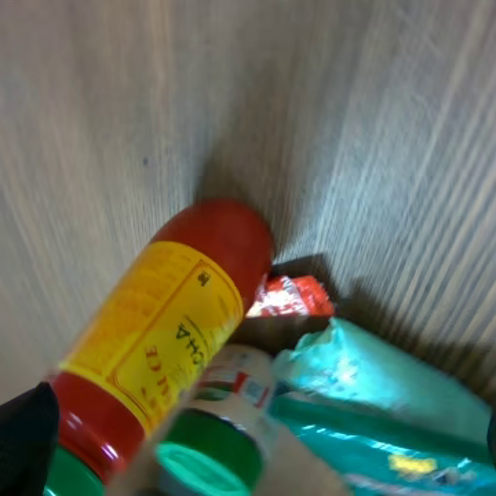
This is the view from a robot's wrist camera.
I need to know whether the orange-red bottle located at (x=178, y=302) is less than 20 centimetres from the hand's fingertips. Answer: yes
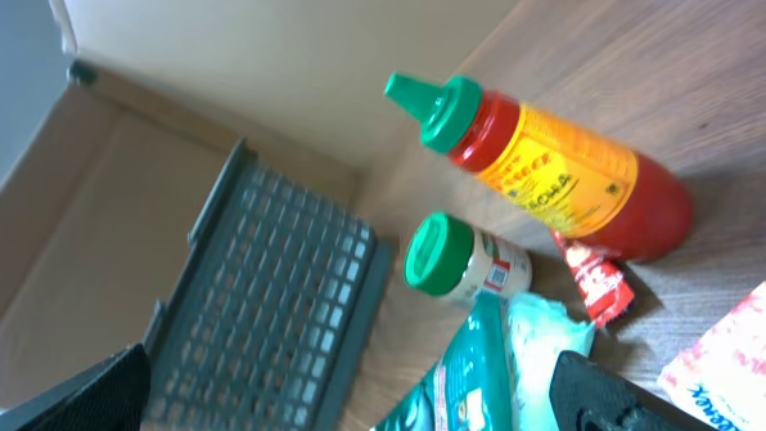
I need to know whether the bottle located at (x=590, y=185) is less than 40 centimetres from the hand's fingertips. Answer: yes
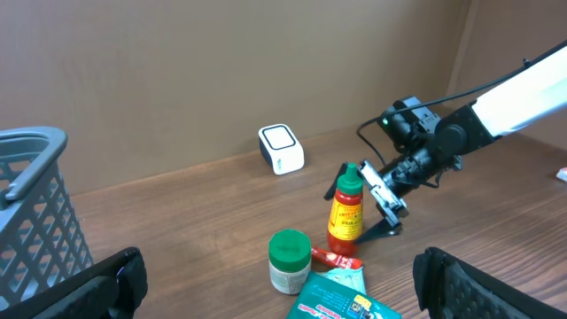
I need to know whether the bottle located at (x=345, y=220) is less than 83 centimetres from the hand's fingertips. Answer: yes
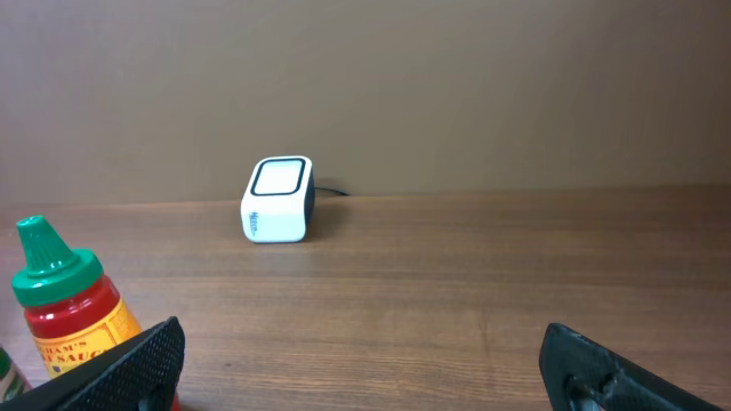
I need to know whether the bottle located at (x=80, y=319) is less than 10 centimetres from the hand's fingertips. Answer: no
